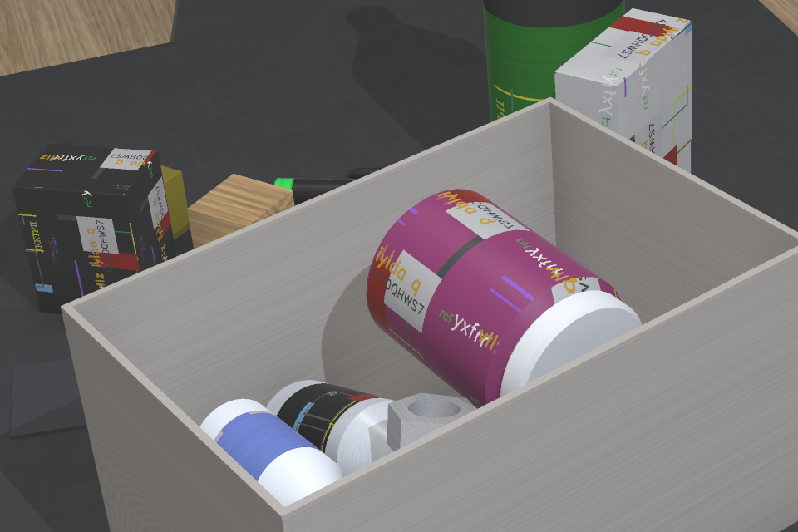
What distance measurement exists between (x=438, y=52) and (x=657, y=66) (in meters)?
0.411

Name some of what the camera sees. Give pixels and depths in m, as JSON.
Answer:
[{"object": "box", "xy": [91, 219], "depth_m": 1.152}]

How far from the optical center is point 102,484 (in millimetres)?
958

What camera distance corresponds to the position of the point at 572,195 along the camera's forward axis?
3.432 feet

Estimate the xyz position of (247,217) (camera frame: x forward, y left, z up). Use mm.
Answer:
(1190, 96, 31)

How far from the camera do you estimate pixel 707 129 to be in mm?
1330

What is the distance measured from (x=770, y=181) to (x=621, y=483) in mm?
439

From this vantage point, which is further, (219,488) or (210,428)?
(210,428)

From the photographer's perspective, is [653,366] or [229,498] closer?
[229,498]

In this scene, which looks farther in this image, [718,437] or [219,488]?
[718,437]

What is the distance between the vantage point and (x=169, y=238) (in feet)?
3.960

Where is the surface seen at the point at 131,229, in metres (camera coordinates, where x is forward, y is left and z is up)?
(1.148, 0.163, 0.022)

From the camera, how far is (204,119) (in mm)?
1406

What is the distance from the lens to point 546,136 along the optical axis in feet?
3.410

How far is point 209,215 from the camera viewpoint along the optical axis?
3.924 ft

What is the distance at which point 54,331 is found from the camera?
1.188 m

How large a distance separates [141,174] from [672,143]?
32.2 cm

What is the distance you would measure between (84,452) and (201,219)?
7.49 inches
